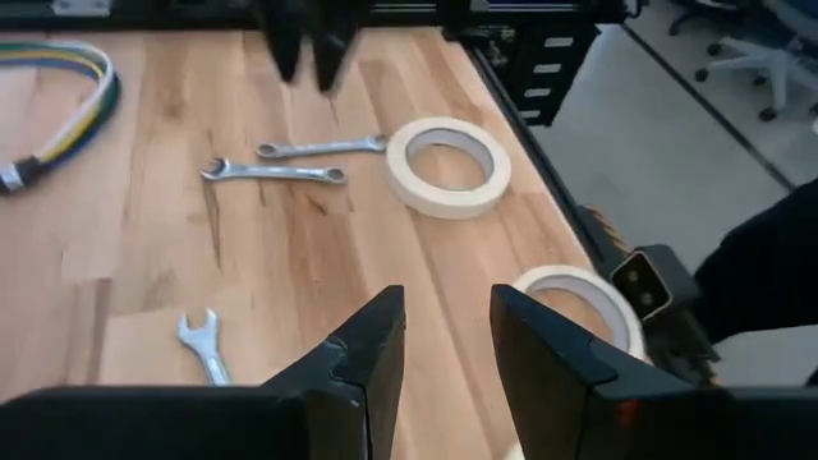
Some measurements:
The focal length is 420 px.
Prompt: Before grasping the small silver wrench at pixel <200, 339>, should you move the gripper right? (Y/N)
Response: N.

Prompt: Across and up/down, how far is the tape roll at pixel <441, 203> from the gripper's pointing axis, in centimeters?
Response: Right: 1.3 cm, down: 3.8 cm.

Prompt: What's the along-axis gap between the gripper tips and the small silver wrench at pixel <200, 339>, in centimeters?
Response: Approximately 12.9 cm.

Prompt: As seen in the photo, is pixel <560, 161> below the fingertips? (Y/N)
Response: N.

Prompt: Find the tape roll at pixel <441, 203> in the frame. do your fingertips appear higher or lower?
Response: Lower.

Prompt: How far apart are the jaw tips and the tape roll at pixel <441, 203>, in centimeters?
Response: Approximately 23.6 cm.

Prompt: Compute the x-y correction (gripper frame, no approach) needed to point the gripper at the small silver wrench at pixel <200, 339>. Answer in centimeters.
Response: Left: 14.7 cm, down: 9.9 cm.

